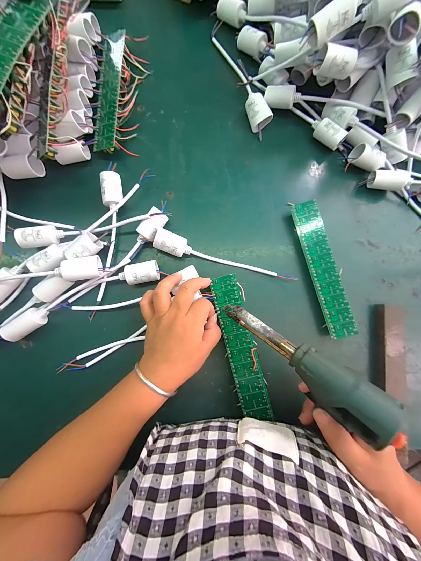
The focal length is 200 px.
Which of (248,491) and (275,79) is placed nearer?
(248,491)

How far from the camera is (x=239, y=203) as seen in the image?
0.322 meters

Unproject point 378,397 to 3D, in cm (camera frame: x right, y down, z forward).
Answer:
(13.7, 9.5, 16.6)

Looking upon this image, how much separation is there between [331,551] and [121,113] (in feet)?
1.695

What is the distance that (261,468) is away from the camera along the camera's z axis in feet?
0.581

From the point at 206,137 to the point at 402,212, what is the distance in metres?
0.336

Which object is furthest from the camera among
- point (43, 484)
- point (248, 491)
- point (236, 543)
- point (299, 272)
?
point (299, 272)

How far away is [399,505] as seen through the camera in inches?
7.61

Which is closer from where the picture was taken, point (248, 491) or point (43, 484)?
point (248, 491)

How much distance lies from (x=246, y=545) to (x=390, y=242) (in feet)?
1.284

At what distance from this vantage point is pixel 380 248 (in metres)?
0.320

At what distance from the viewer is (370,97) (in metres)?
0.301

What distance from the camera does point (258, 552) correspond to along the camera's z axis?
0.384 feet

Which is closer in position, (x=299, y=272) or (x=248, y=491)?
(x=248, y=491)

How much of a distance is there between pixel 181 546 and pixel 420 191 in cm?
50.7

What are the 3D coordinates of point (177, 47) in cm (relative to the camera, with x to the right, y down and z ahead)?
(-5.7, -39.4, 34.6)

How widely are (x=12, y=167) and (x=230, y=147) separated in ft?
1.035

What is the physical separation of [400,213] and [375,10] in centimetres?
24.9

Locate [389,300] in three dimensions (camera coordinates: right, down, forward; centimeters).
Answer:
(26.9, 3.1, 31.0)

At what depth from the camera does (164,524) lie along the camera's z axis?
14.7 centimetres

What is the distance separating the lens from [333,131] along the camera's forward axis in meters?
0.310

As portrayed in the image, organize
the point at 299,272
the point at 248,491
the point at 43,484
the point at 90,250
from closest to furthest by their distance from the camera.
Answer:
the point at 248,491 → the point at 43,484 → the point at 90,250 → the point at 299,272

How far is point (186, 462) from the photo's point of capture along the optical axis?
0.598 feet
